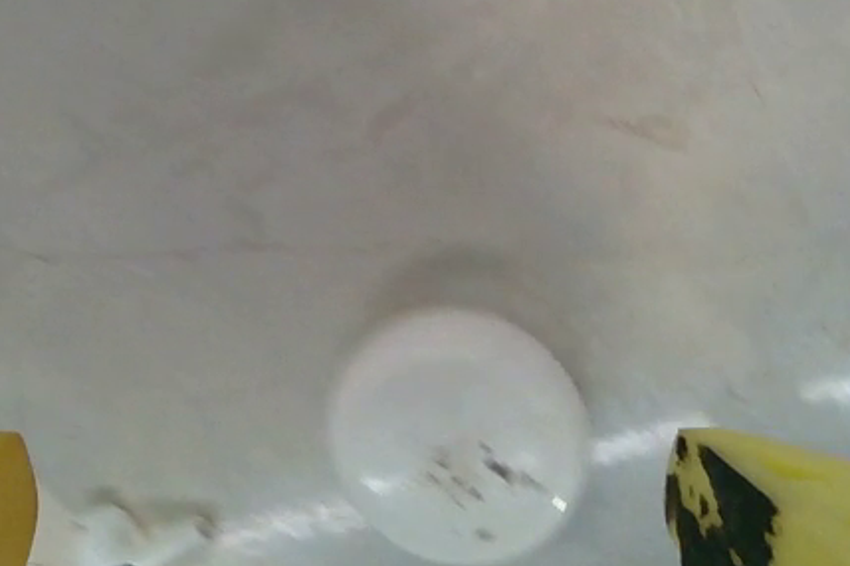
Q: To keep a napkin apart from the white earbud at column 137, row 537, which side of the photo, left or right, should it be placed on? Return JSON.
A: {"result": "right"}
Q: Cropping away the half of the image without the white earbud at column 137, row 537, which half would be kept, right or left? Return JSON.
A: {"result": "left"}
